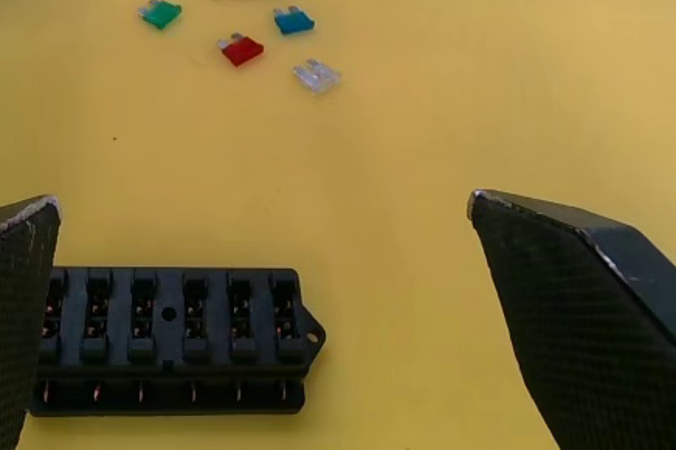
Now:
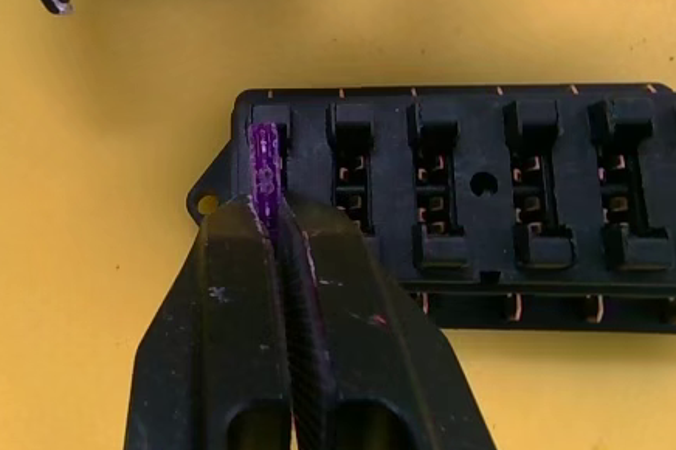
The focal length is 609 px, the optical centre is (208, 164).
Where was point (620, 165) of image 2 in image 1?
[244, 305]
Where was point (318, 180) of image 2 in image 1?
[79, 312]
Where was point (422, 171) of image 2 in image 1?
[139, 308]
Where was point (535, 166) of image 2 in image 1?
[200, 306]
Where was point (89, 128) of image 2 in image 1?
out of view
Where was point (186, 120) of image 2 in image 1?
hidden
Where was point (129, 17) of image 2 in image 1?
out of view
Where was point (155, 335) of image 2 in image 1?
on the gripper
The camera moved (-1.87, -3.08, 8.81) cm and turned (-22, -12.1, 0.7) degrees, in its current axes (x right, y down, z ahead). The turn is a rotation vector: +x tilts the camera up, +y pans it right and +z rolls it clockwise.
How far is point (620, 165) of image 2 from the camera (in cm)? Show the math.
Same point in image 1: (244, 305)
Lens distortion: too large to triangulate
Depth ~ 10.1 cm
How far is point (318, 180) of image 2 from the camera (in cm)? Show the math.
Same point in image 1: (79, 312)
Lens distortion: small
Without the rotation = (79, 312) rotated by (22, 12.1, -0.7) degrees = (212, 74)
Parallax in x = 212 - 318 = -106 px
Pixels from centre = 212 - 208 = 4 px
Depth = (focal length * move right - pixels from centre * move ahead) / parallax = (609 * (-1.87) - 4 * 8.81) / (-106) = (-1138.83 - 35.24) / (-106) = -1174.07 / (-106) = 11.1 cm
